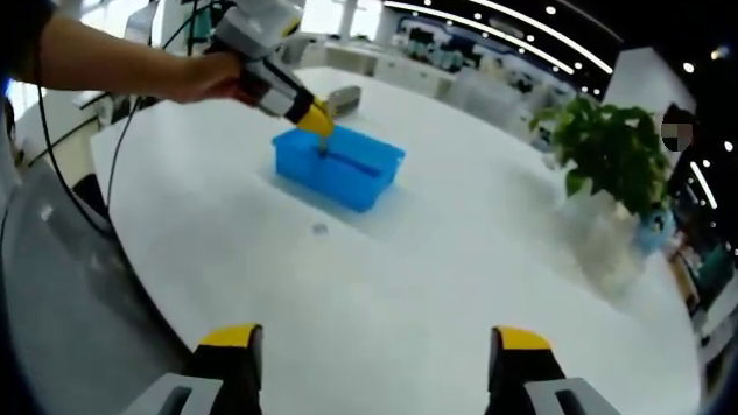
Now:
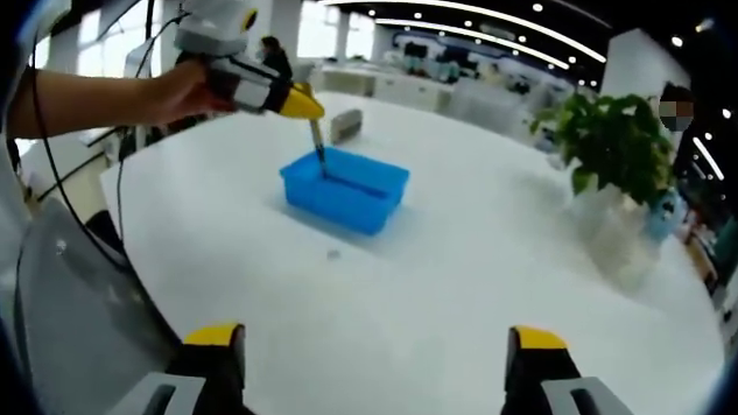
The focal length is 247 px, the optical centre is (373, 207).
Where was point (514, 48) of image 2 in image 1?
[521, 46]
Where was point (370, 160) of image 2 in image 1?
[366, 137]
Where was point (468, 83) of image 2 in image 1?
[470, 74]
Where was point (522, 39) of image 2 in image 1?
[531, 38]
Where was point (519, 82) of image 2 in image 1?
[522, 80]
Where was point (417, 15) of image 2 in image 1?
[427, 2]
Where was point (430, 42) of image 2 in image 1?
[437, 30]
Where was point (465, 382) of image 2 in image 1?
[446, 372]
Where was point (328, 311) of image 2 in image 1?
[311, 287]
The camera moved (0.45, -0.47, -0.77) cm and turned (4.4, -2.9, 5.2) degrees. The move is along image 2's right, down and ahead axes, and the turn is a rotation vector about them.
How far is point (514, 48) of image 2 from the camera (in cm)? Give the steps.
In image 1: (521, 46)
Lens distortion: too large to triangulate
Estimated depth ≈ 371.0 cm
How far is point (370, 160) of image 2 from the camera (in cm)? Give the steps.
In image 1: (366, 137)
Lens distortion: small
Corrected for the turn = (366, 137) rotated by (-4.4, 2.9, -5.2) degrees = (373, 157)
Disparity in x = 373 - 370 = 3 px, too small to triangulate
Estimated depth ≈ 40.4 cm
